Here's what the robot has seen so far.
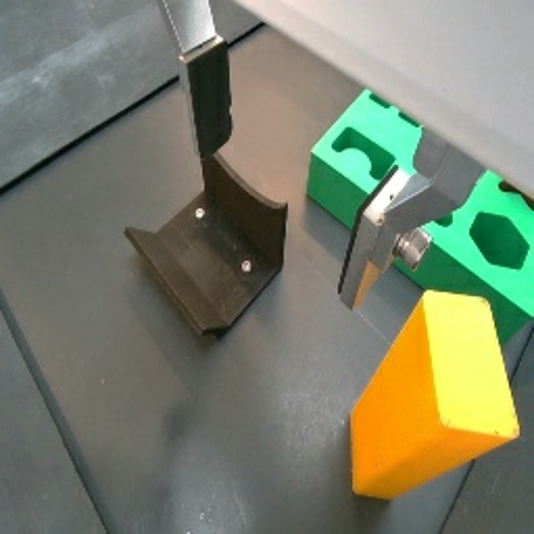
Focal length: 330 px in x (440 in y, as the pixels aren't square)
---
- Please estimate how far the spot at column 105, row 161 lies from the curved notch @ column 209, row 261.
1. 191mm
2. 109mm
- 1
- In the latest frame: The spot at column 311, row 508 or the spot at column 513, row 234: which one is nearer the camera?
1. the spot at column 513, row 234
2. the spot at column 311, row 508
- 2
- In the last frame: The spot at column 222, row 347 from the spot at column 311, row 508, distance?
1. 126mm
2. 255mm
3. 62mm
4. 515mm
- 1
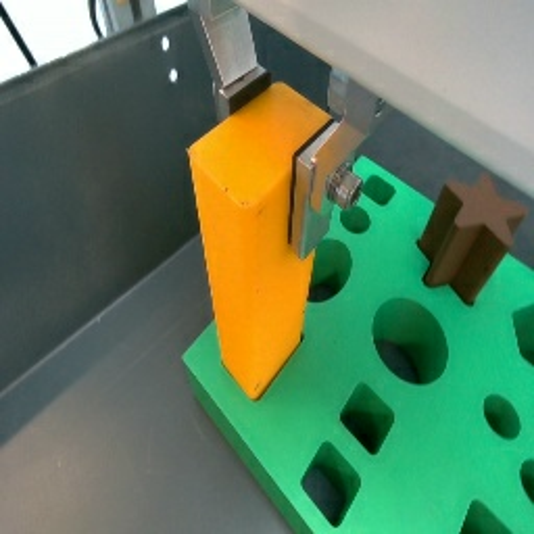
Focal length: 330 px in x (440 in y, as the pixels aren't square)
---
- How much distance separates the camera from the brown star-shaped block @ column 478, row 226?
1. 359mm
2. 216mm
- 2
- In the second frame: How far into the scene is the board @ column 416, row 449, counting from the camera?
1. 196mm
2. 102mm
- 1
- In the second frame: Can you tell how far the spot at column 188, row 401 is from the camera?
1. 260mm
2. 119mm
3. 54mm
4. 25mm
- 1
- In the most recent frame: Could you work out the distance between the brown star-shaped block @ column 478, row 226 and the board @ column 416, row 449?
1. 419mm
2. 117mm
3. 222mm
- 2
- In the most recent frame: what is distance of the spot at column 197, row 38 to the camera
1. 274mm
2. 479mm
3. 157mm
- 1
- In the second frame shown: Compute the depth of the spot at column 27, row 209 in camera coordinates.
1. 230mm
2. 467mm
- 1
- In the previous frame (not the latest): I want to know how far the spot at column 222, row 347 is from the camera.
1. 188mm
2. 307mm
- 2
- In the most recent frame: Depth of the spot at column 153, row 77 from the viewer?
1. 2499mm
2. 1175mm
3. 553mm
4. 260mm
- 4
